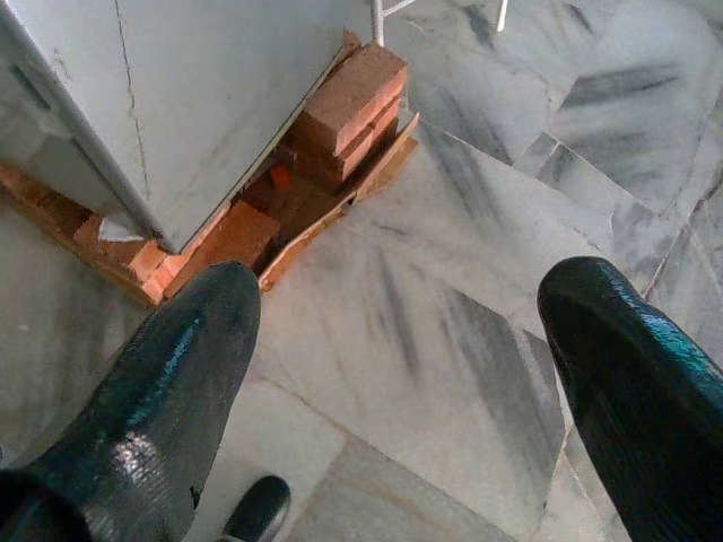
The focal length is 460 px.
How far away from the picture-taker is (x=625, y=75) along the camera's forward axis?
3.499 ft

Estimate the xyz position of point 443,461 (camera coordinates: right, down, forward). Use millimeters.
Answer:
(126, 302, 707)

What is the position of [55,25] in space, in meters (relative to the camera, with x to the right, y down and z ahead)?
(-0.201, -0.158, 0.298)

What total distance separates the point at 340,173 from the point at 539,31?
26.99 inches

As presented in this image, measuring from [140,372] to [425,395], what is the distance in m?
0.721

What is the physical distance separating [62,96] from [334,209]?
0.470 m

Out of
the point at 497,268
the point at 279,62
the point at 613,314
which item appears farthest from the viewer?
the point at 497,268

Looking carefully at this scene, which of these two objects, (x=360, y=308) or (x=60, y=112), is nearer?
(x=60, y=112)

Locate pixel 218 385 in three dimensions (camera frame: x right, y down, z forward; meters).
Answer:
(-0.025, 0.021, 0.079)

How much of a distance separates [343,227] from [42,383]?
0.543m

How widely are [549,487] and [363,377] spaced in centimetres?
33.5

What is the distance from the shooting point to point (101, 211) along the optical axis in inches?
22.73

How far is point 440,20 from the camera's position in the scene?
42.11 inches

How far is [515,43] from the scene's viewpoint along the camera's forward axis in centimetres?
106.8

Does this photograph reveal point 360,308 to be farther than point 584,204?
No

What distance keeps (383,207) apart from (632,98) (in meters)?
0.660

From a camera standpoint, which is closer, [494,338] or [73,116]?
[73,116]

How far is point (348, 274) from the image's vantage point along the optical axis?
0.811 metres

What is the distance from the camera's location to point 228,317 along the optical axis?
80mm

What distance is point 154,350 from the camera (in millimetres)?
66

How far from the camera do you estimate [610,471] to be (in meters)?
0.075

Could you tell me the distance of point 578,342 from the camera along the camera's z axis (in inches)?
3.31

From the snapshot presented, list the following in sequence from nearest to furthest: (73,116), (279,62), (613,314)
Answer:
(613,314), (73,116), (279,62)
